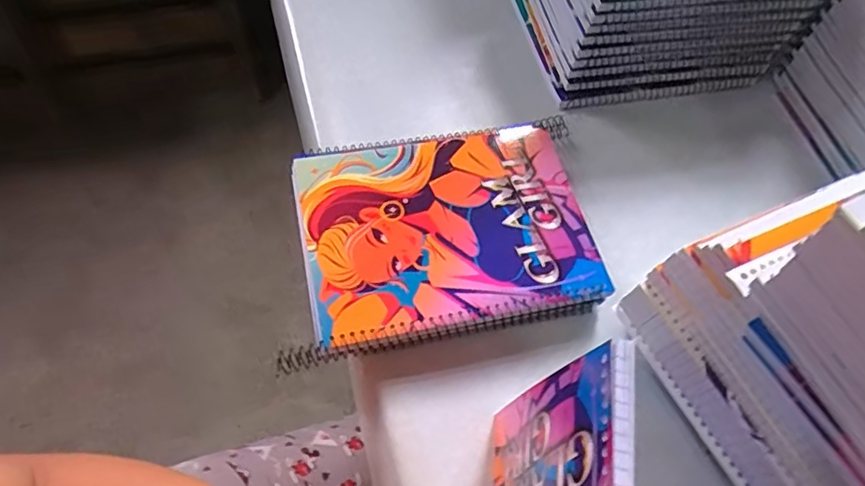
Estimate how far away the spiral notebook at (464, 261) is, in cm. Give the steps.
Endpoints: (275, 359), (614, 288)
Actual span: about 24.9 cm
Span in the image = sqrt((614 - 275)^2 + (359 - 288)^2) = 346 px
Focal length: about 560 px
Depth = focal length * actual span / span in the image = 560 * 24.9 / 346 = 40.3 cm
